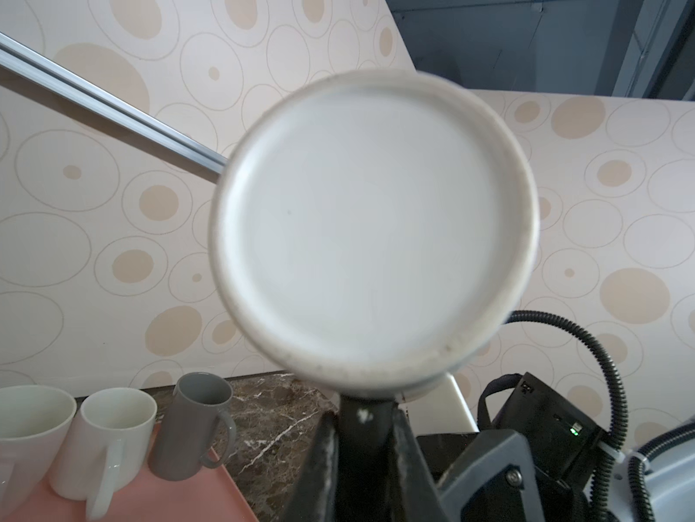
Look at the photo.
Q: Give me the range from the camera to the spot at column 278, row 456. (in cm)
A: 55.0 cm.
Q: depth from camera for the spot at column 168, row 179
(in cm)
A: 50.6 cm.
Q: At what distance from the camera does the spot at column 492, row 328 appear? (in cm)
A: 6.9 cm.
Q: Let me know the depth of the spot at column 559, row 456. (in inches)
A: 8.0 in.
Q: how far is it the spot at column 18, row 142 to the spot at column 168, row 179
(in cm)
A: 16.6 cm.
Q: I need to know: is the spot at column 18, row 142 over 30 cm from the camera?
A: Yep.
